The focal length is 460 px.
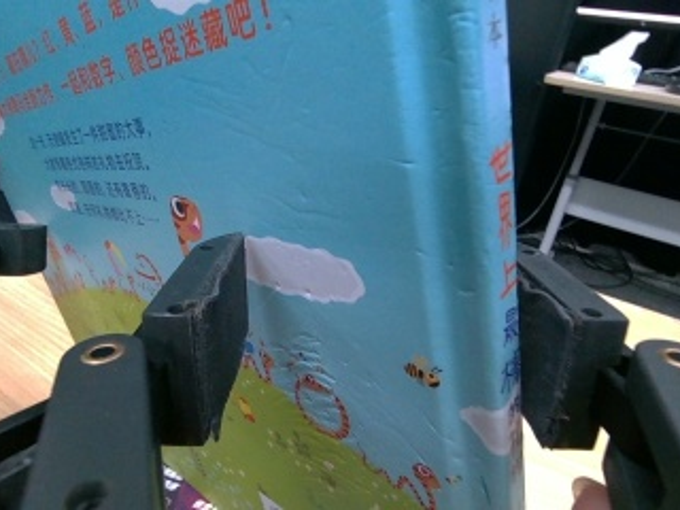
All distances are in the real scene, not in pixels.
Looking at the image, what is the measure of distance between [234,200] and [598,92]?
141.9cm

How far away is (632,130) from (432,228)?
6.252 feet

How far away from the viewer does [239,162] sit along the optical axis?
0.295 ft

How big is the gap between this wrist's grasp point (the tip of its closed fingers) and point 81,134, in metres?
0.107

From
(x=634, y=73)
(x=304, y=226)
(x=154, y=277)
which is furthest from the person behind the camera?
(x=634, y=73)

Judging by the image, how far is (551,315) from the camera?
0.248 ft

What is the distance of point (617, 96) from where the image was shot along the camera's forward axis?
123.4 centimetres

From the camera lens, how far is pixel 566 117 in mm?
1650

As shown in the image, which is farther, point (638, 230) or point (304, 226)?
point (638, 230)

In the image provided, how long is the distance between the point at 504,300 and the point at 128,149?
0.346 feet

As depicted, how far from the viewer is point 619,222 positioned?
171.7 centimetres

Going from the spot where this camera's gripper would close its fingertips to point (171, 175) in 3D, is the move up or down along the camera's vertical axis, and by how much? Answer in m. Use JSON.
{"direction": "up", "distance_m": 0.026}

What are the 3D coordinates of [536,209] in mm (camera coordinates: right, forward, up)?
(784, 1869, 183)

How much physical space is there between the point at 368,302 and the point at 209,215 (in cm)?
4.7

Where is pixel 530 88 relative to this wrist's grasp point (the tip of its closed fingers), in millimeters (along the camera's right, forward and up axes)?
(603, 1381, 541)

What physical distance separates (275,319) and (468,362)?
0.148ft

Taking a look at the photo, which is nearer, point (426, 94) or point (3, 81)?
point (426, 94)

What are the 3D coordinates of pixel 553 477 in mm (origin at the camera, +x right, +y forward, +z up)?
(137, 299, -143)

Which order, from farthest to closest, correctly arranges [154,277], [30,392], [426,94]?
[30,392], [154,277], [426,94]

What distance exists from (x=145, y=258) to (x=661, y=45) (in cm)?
190.2

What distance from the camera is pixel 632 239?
1966 millimetres

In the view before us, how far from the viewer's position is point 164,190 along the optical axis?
0.119 metres

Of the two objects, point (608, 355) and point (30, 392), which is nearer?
point (608, 355)

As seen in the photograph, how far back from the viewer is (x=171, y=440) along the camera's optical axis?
0.243ft

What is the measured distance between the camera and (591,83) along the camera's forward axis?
1.255 metres

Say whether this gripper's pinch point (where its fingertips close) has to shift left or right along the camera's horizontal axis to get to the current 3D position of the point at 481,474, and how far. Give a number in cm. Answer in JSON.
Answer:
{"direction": "right", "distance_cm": 2.0}

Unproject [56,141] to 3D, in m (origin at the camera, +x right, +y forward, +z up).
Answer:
(-0.106, 0.167, 0.042)
